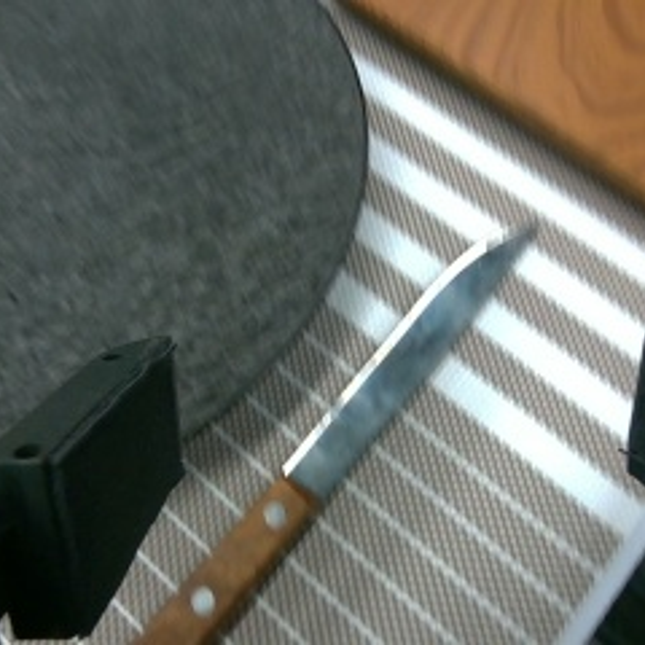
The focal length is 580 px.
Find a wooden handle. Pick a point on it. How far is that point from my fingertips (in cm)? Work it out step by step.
Where the fingertips would meet: at (413, 356), depth ≈ 11.2 cm
Wooden handle: at (194, 616), depth ≈ 14.0 cm
Ahead = object depth - fingertip depth = 14.0 - 11.2 = 2.8 cm
Right of the fingertips ≈ -5.0 cm
Down from the fingertips ≈ 6.5 cm
Total distance = √(ahead² + right² + down²) = √(2.8² + (-5.0)² + 6.5²) = 8.7 cm
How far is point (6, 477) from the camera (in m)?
0.06
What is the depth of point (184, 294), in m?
0.17
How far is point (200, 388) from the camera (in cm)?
15.2
